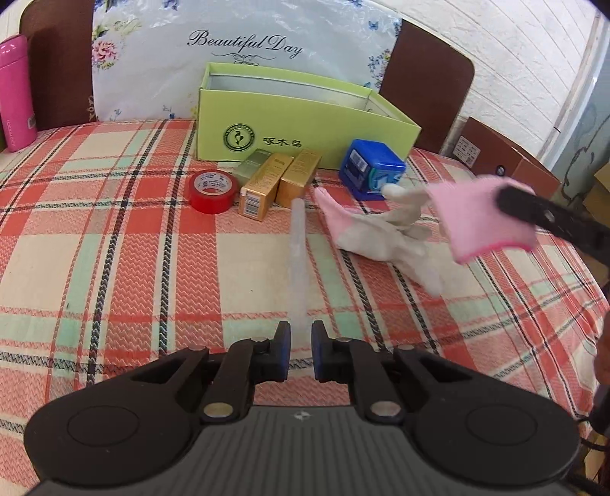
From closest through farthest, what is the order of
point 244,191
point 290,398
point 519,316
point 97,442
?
point 97,442, point 290,398, point 244,191, point 519,316

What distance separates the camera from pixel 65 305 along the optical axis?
149 millimetres

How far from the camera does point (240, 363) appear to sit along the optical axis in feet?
0.270

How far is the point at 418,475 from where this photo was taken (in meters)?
0.038

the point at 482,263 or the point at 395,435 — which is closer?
the point at 395,435

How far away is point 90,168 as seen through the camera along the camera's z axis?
0.245 meters

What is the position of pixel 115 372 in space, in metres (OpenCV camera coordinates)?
(-0.113, 0.069, 0.135)

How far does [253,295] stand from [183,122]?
12.21 inches

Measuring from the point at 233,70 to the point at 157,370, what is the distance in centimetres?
41.2

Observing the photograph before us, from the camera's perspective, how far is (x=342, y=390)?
0.167 meters

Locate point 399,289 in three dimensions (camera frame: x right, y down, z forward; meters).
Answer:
(0.088, 0.028, 0.242)

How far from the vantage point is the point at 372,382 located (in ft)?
0.236

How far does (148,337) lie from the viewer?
0.159 meters

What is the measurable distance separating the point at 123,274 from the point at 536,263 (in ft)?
1.904

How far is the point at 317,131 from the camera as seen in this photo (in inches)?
11.80

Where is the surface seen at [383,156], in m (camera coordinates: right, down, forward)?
(0.094, -0.116, 0.298)

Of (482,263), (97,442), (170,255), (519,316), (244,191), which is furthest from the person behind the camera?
(482,263)

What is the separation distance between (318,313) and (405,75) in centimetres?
45.2

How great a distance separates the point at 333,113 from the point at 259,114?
0.267ft

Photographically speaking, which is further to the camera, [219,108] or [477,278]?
[477,278]

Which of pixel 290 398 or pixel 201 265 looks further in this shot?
pixel 201 265

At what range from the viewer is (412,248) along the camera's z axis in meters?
0.235

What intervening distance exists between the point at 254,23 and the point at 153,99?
190 millimetres
